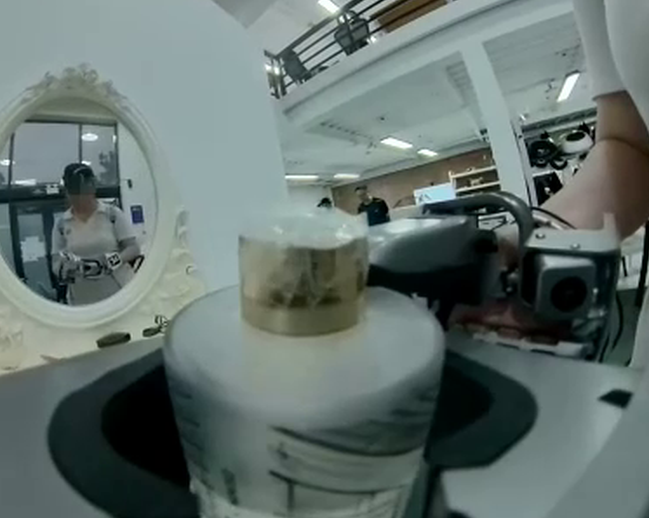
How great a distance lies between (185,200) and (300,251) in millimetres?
803

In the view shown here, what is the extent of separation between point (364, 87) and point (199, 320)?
3403 mm

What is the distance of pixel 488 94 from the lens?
1920mm

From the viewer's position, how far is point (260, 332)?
0.256ft

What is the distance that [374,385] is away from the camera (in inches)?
2.66

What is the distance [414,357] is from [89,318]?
0.740 meters

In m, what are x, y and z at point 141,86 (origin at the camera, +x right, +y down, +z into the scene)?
(-0.568, -0.516, 0.576)

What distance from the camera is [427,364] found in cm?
7.5

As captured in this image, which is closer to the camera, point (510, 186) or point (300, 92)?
point (510, 186)

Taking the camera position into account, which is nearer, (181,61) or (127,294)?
(127,294)

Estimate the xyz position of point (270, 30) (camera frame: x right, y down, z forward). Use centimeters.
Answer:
(-78.1, -352.6, 302.6)

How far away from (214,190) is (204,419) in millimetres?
876

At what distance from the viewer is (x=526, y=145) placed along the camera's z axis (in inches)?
76.72

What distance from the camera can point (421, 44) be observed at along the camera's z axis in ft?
6.977

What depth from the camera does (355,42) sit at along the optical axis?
2.666m

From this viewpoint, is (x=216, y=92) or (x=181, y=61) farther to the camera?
(x=216, y=92)

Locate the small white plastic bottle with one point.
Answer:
(305, 452)

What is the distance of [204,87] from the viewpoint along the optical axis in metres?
0.777
